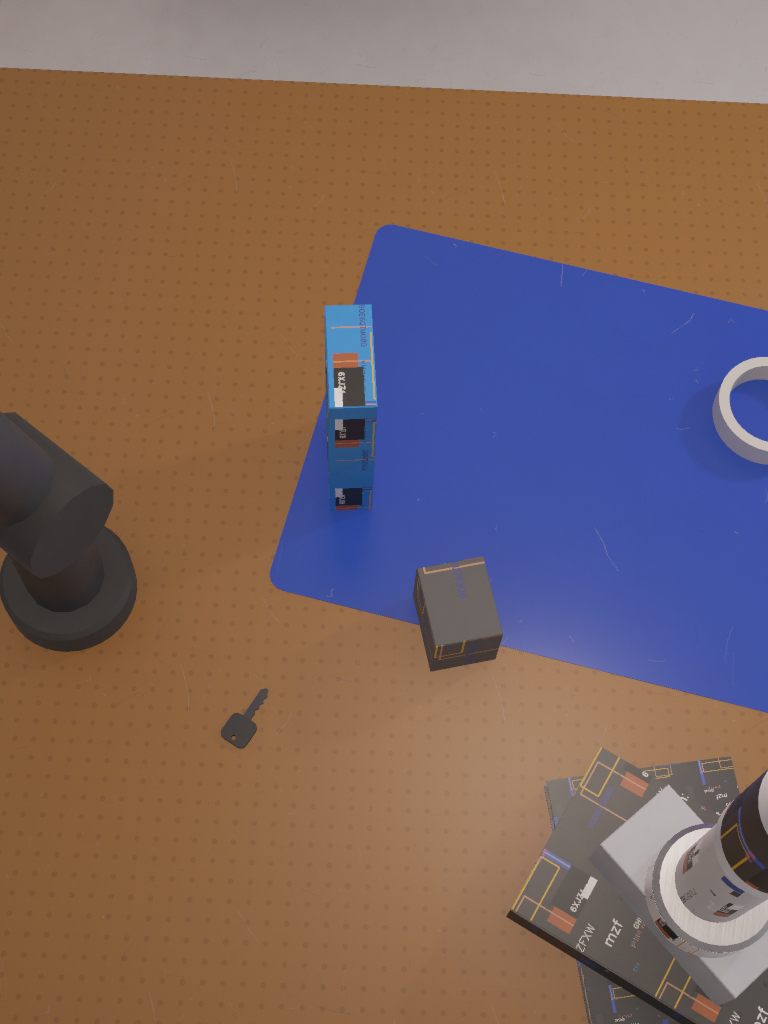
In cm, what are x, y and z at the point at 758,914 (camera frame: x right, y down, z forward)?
(24.8, 26.6, 94.8)

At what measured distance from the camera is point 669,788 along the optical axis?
3.335 ft

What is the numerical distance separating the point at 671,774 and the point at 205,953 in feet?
1.24

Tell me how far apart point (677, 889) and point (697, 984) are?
0.366 ft

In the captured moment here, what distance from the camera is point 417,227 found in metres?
1.33

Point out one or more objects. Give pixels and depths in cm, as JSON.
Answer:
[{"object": "key", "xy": [243, 723], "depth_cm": 112.9}]

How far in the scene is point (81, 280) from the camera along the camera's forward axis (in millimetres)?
1297

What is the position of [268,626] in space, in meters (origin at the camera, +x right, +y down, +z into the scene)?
(-0.094, 0.093, 1.166)

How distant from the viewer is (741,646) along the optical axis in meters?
1.17

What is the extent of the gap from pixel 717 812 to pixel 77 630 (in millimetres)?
515

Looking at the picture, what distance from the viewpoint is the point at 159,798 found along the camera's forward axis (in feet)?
3.63

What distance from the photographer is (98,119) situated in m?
1.37

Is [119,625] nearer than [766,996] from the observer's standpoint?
No

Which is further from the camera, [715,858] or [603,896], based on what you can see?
[603,896]

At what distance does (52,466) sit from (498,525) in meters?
0.40

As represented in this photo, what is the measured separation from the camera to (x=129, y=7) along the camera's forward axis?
2.22 metres

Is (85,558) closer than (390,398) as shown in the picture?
Yes

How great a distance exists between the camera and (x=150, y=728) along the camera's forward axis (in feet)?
3.70
